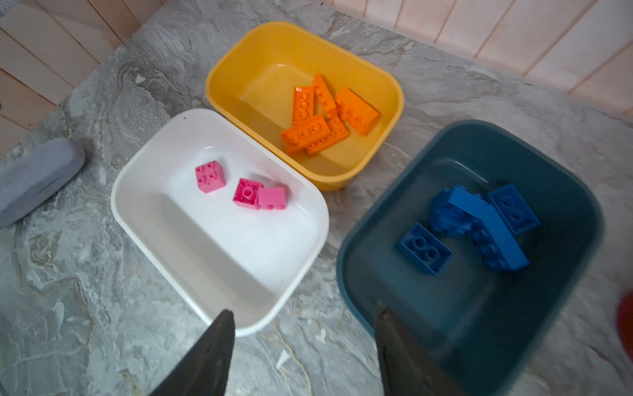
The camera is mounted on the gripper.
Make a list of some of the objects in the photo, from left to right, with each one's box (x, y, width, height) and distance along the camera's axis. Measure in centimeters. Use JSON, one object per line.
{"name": "white plastic bin", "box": [111, 109, 218, 227], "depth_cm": 28.8}
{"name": "pink toy brick", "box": [196, 161, 30, 32], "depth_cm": 29.9}
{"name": "yellow plastic bin", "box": [206, 22, 198, 168], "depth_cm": 36.5}
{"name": "pink toy brick", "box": [233, 178, 31, 32], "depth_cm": 29.3}
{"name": "pink toy brick", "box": [258, 187, 29, 23], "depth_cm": 27.2}
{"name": "orange toy brick", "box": [281, 115, 49, 39], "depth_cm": 31.1}
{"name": "orange toy brick", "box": [291, 86, 23, 40], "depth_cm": 33.6}
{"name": "orange toy brick", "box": [306, 117, 43, 39], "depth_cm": 31.3}
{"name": "orange toy brick", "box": [312, 73, 26, 46], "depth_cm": 30.8}
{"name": "orange toy brick", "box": [336, 87, 43, 49], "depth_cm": 30.3}
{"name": "dark teal plastic bin", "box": [337, 120, 266, 276], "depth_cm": 23.0}
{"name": "blue toy brick", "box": [397, 223, 56, 53], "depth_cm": 24.8}
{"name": "blue toy brick", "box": [447, 186, 43, 32], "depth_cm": 21.8}
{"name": "blue toy brick", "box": [471, 206, 58, 65], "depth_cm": 23.2}
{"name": "blue toy brick", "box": [488, 184, 52, 51], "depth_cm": 25.2}

